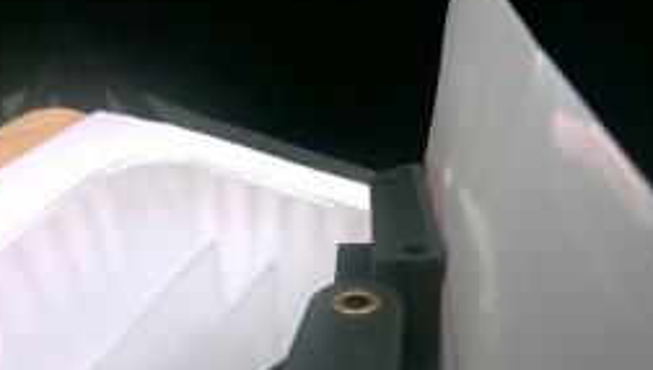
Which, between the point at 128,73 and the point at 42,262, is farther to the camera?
the point at 128,73

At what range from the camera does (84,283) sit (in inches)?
8.47

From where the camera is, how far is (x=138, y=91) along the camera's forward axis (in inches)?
53.49

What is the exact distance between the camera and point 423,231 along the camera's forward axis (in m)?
0.091

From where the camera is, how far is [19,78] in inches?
50.57

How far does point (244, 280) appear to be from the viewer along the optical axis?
0.240 m

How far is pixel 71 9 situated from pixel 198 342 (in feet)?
4.042

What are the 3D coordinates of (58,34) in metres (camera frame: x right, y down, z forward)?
(-0.568, -0.317, 1.294)

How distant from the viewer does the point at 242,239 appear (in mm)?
238

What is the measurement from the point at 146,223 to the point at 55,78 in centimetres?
124.8

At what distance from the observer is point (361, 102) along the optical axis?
110.4 centimetres

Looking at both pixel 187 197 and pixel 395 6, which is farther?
pixel 395 6

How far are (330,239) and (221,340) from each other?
57 mm

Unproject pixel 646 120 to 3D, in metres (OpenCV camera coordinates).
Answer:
(0.499, -0.102, 0.838)

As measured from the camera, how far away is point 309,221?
22.8 centimetres

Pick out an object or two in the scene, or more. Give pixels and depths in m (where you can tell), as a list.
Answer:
- pouch [599,348]
- ribbed tub [81,309]: 0.214 m

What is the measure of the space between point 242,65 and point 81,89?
0.447m
